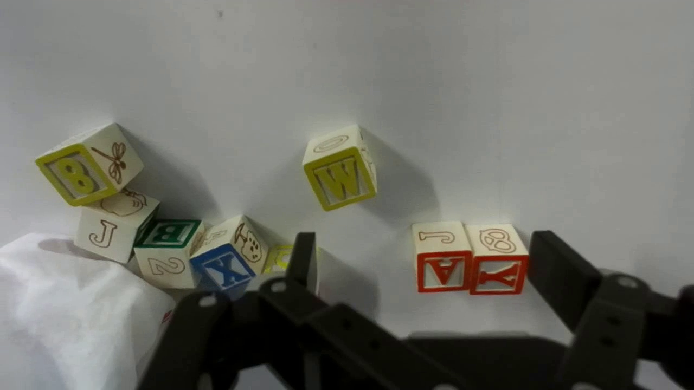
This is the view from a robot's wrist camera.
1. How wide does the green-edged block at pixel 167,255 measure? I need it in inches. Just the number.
1.3
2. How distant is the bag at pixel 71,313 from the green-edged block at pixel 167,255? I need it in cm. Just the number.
5.1
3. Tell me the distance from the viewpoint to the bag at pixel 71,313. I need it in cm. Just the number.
20.0
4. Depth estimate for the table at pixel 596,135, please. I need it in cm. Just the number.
21.2
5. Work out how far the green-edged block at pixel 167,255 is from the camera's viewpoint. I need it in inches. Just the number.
8.8
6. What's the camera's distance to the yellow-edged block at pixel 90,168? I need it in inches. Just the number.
7.8
